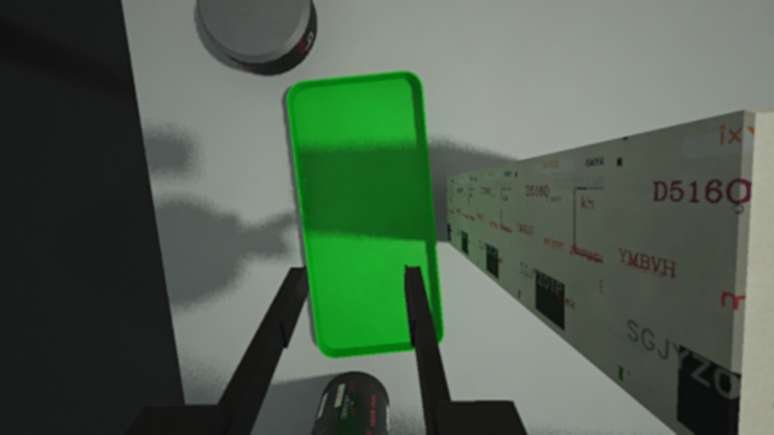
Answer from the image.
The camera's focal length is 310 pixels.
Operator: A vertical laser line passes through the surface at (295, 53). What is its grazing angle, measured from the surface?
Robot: 1°
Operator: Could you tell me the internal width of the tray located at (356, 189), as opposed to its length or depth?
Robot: 10.9 centimeters
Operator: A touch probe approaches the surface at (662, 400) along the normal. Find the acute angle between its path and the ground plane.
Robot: 0°
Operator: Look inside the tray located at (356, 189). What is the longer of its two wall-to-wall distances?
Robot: 23.5 centimeters
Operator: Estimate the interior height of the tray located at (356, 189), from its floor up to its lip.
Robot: 1.4 centimeters
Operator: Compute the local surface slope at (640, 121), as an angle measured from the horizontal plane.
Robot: 0°
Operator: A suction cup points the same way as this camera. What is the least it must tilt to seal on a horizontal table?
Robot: 5°
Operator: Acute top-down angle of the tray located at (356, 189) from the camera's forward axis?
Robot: 3°
